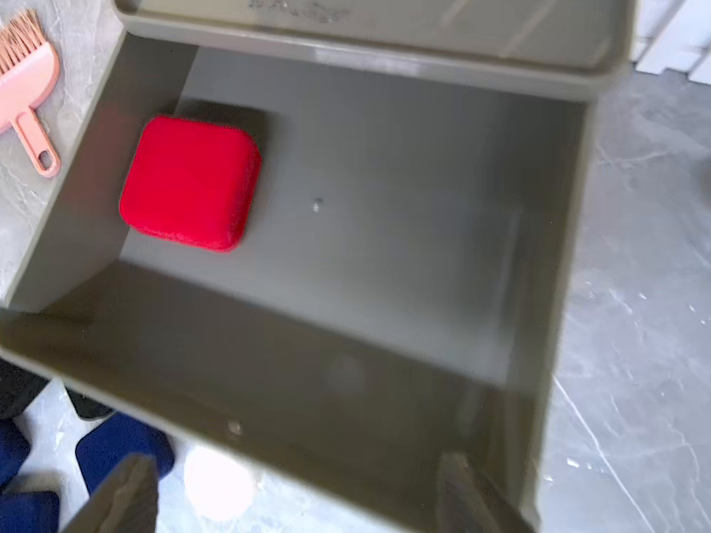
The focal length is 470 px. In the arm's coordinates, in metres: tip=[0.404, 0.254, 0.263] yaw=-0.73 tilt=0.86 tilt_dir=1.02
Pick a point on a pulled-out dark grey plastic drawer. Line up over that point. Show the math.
Pulled-out dark grey plastic drawer: pixel (351, 349)
Going straight down, the gripper lands at: (365, 433)
Error right in the picture ≈ 0.004 m
Error up in the picture ≈ 0.036 m
Picture right, in the arm's axes = (cos(yaw), sin(yaw)) = (cos(-0.73), sin(-0.73)) = (0.745, -0.667)
Picture up, in the arm's axes = (-sin(yaw), cos(yaw)) = (0.667, 0.745)
Move = error right × picture right + error up × picture up = 0.004 × (0.745, -0.667) + 0.036 × (0.667, 0.745) = (0.027, 0.024) m
Target = tip + move = (0.404, 0.254) + (0.027, 0.024) = (0.431, 0.278) m
Length of the move = √(0.027² + 0.024²) = 0.036 m
Lined up already (within 0.02 m)? 0.036 ≥ 0.02, so no
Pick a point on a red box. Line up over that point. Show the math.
Red box: pixel (188, 194)
Going straight down, the gripper lands at: (365, 433)
Error right in the picture ≈ -0.065 m
Error up in the picture ≈ 0.097 m
Picture right, in the arm's axes = (cos(yaw), sin(yaw)) = (cos(-0.73), sin(-0.73)) = (0.745, -0.667)
Picture up, in the arm's axes = (-sin(yaw), cos(yaw)) = (0.667, 0.745)
Move = error right × picture right + error up × picture up = -0.065 × (0.745, -0.667) + 0.097 × (0.667, 0.745) = (0.016, 0.116) m
Target = tip + move = (0.404, 0.254) + (0.016, 0.116) = (0.420, 0.370) m
Length of the move = √(0.016² + 0.116²) = 0.117 m
Lined up already (within 0.02 m)? 0.117 ≥ 0.02, so no
